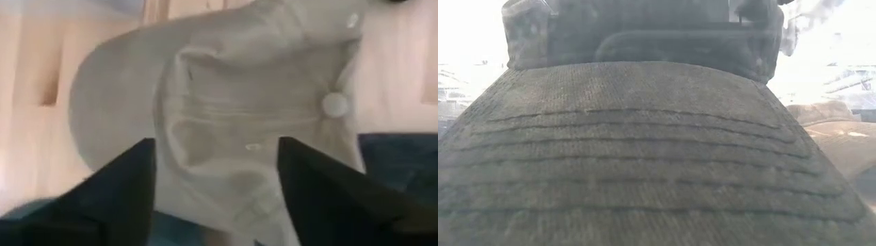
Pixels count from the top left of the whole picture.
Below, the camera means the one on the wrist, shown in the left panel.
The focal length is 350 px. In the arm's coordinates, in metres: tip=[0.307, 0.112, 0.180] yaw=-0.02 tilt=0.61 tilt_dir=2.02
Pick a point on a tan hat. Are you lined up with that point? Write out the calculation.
Tan hat: pixel (245, 101)
Where the gripper would land if lowered straight down: (248, 152)
Offset right in the image: about -0.003 m
Offset up in the image: about 0.031 m
Image right, in the arm's axes = (cos(yaw), sin(yaw)) = (cos(-0.02), sin(-0.02)) = (1.000, -0.020)
Image up, in the arm's axes = (-sin(yaw), cos(yaw)) = (0.020, 1.000)
Move = offset right * image right + offset up * image up = -0.003 * (1.000, -0.020) + 0.031 * (0.020, 1.000) = (-0.002, 0.031) m
New position = tip + move = (0.307, 0.112) + (-0.002, 0.031) = (0.305, 0.143) m
Distance to move = sqrt((-0.002)^2 + 0.031^2) = 0.031 m
Lined up (within 0.02 m)? 0.031 >= 0.02, so no
